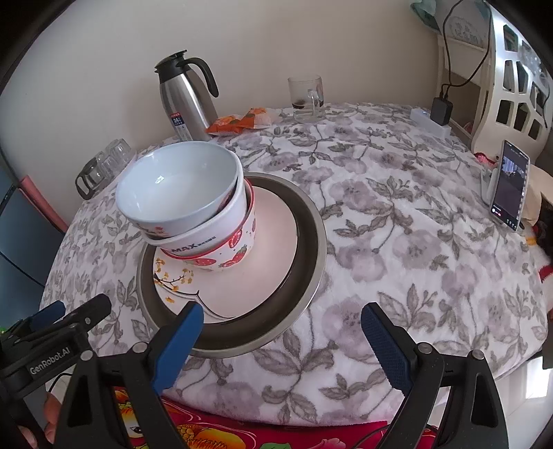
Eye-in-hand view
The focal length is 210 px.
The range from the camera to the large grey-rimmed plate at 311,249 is 20 centimetres.
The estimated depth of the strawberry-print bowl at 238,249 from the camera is 20 centimetres.
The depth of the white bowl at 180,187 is 19 centimetres.
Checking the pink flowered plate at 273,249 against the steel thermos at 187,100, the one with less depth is the pink flowered plate.
